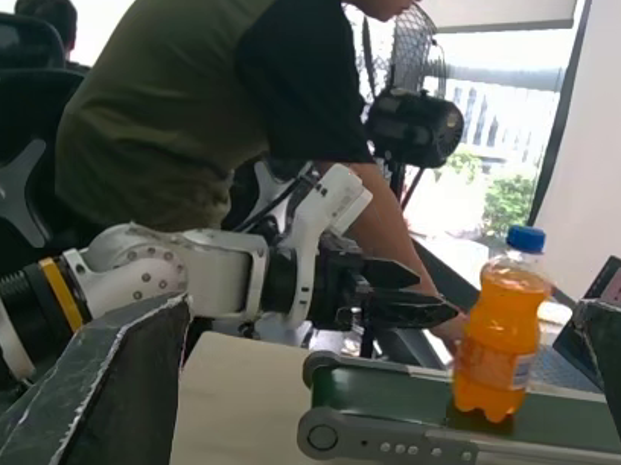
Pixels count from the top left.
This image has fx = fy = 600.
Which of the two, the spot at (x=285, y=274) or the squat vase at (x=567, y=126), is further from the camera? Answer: not in frame
